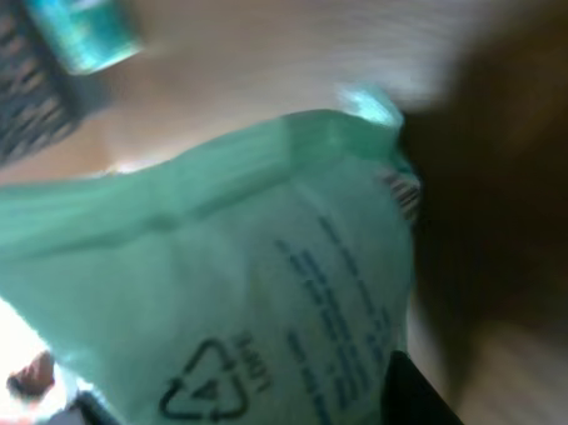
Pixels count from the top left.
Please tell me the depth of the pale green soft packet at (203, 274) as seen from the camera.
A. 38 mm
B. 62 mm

B

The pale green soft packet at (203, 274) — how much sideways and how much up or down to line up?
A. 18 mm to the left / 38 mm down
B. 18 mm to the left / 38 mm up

B

